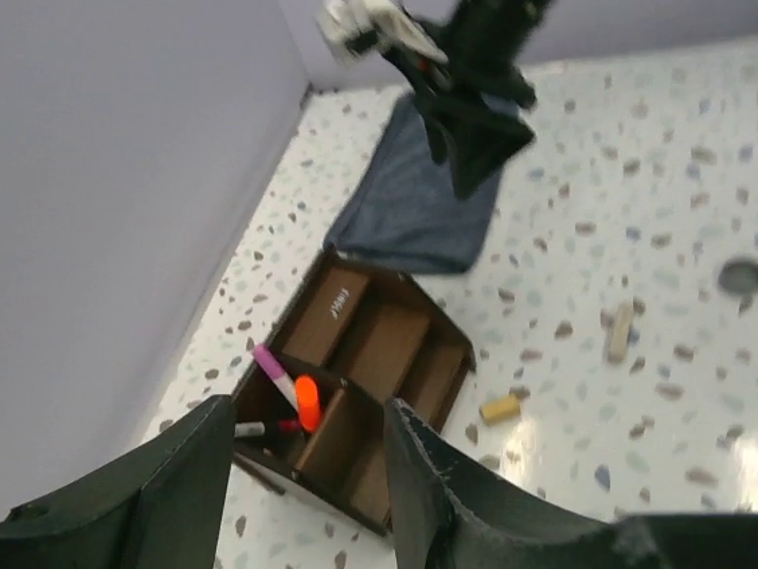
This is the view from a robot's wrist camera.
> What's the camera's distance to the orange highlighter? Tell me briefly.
15.7 inches from the camera.
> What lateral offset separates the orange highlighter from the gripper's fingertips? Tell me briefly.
0.6 inches to the left, approximately.
